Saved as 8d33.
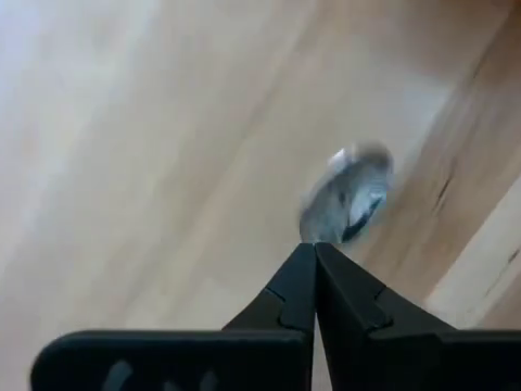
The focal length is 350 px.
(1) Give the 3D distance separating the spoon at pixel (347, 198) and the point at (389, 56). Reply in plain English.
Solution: Just about 6.5 centimetres.
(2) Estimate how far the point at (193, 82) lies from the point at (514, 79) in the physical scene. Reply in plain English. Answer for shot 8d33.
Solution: Approximately 14.1 centimetres.
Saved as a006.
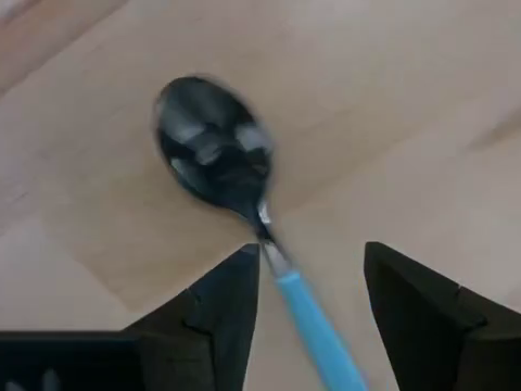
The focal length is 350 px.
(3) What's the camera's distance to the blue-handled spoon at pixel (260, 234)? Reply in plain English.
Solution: About 12.9 centimetres from the camera.
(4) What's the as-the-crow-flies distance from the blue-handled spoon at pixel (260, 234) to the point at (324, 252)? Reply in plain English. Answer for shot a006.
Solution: 2.8 centimetres
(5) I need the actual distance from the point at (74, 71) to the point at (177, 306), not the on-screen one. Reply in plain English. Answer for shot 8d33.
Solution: My estimate is 12.4 centimetres.
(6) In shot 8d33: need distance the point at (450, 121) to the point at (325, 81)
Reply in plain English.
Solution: Best guess: 5.8 centimetres.
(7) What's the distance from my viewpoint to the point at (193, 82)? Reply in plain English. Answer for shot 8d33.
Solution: That's 16.7 centimetres.
